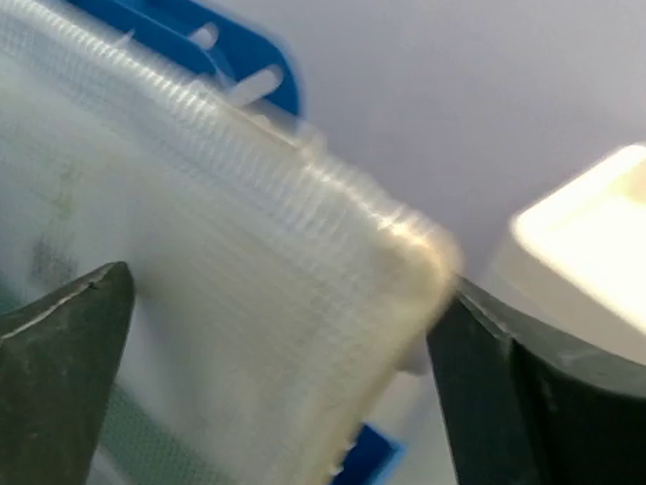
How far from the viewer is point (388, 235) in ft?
0.325

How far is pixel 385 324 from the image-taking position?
10.4cm

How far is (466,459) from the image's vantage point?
0.116 m

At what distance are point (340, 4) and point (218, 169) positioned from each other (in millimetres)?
314

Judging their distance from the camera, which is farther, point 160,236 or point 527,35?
point 527,35

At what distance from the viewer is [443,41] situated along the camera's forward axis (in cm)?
39.3

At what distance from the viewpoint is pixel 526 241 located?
296 millimetres

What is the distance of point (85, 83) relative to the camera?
12.5 centimetres

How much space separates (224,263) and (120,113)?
0.139 ft

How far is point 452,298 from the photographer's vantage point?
0.121 meters

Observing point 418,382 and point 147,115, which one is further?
point 418,382

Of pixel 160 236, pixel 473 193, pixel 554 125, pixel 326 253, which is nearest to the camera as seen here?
pixel 326 253

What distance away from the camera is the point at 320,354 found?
0.113m

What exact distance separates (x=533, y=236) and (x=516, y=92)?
0.156m

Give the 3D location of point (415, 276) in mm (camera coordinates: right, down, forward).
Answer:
(17, 6, 100)

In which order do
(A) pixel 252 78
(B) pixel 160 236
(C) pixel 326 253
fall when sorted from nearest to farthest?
1. (C) pixel 326 253
2. (B) pixel 160 236
3. (A) pixel 252 78

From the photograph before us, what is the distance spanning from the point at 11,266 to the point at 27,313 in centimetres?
7.1

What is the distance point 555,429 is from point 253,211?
0.214 feet

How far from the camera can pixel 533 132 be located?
0.424 m

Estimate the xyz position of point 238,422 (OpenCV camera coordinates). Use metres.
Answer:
(-0.020, 0.043, 0.132)

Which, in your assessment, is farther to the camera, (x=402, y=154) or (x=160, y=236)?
(x=402, y=154)

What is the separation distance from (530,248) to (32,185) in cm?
24.0

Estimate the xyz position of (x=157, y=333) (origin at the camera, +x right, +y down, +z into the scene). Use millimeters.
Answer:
(-42, 23, 137)
